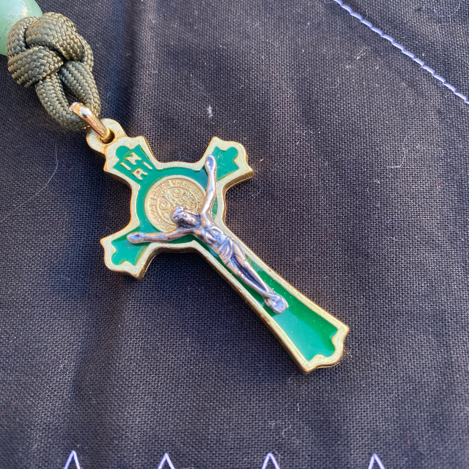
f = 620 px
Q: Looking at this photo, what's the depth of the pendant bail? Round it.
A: 8 centimetres
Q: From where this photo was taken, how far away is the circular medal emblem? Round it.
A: 8 centimetres
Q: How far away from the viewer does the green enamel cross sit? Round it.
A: 8 centimetres
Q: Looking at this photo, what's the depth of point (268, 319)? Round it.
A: 8 centimetres
